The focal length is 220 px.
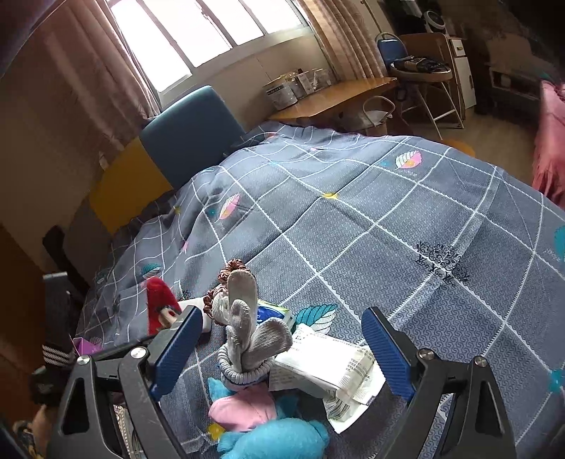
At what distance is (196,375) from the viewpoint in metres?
0.246

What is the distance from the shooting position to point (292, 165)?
484mm

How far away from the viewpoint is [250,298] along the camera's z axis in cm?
19.5

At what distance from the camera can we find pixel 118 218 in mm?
767

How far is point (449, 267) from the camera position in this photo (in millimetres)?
183

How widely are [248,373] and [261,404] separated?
37 millimetres

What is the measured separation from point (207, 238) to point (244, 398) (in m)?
0.332

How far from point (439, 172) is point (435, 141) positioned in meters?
1.235

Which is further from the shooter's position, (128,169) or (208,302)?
(128,169)

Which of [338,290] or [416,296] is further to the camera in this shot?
[338,290]

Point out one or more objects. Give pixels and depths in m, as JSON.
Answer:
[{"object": "glove", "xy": [247, 331], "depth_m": 0.161}, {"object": "white plastic packet", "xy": [328, 367], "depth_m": 0.153}, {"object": "wooden counter", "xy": [335, 95], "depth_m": 0.749}]

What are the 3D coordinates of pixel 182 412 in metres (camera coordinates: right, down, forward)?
(-0.137, 0.230, 0.212)

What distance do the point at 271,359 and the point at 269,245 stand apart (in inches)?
7.74

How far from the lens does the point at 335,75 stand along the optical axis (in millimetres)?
969

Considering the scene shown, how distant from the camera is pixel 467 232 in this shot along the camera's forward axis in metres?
0.191

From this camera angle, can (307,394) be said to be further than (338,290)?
No

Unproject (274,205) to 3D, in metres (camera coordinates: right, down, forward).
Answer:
(-0.011, -0.075, 0.389)

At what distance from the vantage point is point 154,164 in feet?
2.437
